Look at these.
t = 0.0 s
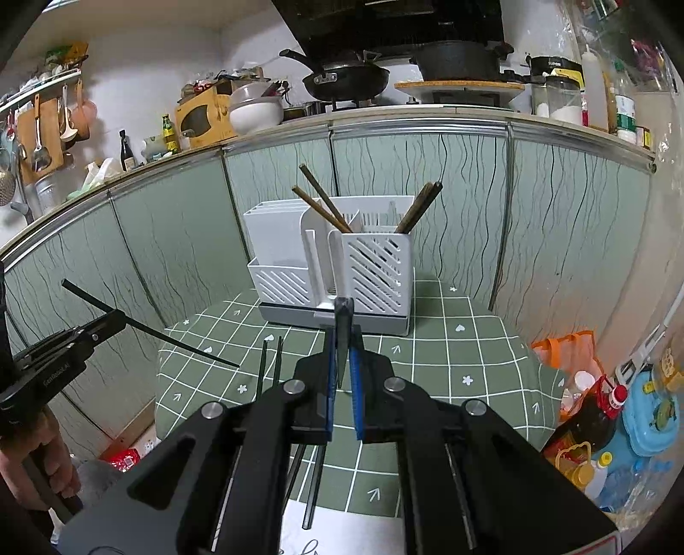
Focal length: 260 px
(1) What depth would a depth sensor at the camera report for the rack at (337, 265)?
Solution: ~13.3 inches
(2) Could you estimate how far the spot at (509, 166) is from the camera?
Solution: ~17.7 inches
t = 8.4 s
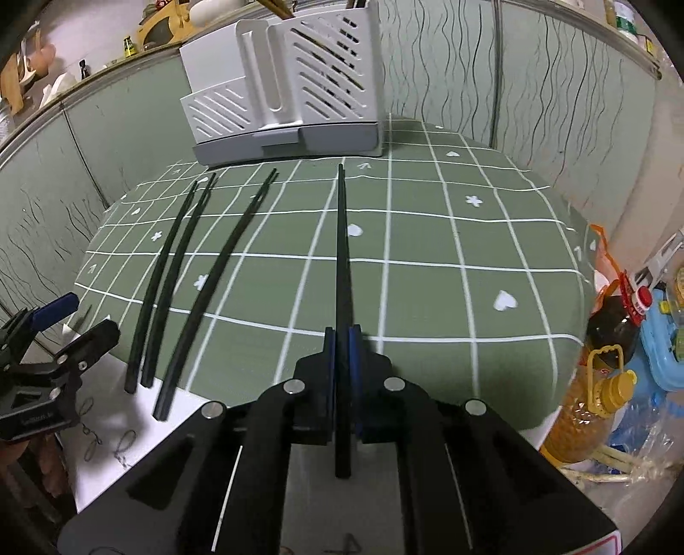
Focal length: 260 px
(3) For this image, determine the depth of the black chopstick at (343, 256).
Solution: ~6.4 inches
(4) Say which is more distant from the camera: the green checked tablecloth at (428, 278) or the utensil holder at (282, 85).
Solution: the utensil holder
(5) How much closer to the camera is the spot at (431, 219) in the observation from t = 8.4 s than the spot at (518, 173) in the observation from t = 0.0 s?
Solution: 10.4 inches
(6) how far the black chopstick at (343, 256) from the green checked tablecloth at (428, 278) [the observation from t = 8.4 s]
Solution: ~2.1 inches
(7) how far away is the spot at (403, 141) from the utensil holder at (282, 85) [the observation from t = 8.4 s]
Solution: ~6.2 inches
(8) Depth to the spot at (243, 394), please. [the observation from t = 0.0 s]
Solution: ~12.0 inches
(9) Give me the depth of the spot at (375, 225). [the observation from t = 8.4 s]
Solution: ~7.1 inches
